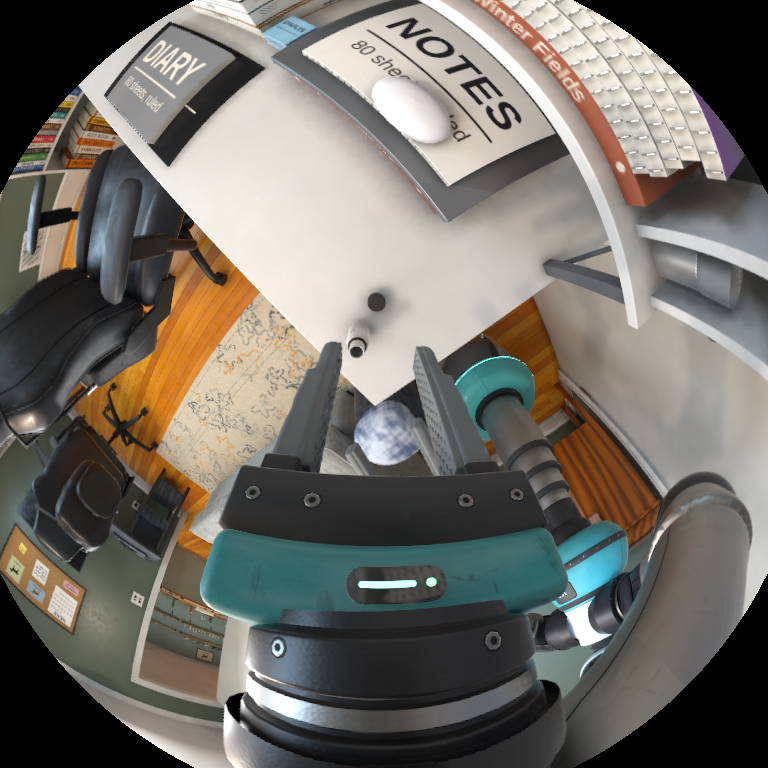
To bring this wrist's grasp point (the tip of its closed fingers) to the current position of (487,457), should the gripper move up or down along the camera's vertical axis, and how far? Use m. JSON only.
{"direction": "down", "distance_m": 0.045}

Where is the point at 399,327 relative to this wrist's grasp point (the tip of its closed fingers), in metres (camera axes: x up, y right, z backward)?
(0.059, 0.025, -0.180)

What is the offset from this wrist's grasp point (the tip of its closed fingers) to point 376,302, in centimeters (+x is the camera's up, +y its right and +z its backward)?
(8.3, -0.6, -14.5)

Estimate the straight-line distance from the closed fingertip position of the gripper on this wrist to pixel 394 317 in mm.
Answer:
187

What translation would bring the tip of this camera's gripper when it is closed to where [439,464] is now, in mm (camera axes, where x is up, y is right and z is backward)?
(-51, 26, 68)

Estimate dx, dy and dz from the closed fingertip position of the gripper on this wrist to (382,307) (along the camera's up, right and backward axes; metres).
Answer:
(0.078, 0.002, -0.149)

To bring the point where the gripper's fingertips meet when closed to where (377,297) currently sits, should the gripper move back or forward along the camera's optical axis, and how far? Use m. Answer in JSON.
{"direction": "forward", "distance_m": 0.142}

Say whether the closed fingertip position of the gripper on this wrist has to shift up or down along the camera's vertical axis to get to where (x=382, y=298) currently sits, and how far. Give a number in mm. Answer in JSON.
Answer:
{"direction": "up", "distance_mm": 88}

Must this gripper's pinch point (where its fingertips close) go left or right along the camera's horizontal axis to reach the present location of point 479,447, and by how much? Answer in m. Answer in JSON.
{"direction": "right", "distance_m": 0.038}

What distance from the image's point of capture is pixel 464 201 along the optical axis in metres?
0.223

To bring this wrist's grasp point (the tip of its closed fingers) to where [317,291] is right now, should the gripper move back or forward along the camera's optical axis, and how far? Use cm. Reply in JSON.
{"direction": "forward", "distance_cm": 14.9}

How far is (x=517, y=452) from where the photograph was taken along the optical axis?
2.040 ft

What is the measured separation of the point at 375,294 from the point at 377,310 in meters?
0.021

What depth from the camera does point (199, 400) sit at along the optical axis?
1.255m

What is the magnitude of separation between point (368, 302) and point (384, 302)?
0.020 meters

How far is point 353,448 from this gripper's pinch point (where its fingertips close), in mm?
100

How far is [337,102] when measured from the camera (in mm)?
154

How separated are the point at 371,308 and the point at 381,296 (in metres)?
0.020

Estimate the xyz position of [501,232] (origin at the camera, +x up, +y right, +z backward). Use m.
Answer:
(0.202, 0.157, -0.278)

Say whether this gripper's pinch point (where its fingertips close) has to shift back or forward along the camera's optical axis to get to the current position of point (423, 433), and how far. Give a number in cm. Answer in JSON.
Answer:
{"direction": "forward", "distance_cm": 4.2}
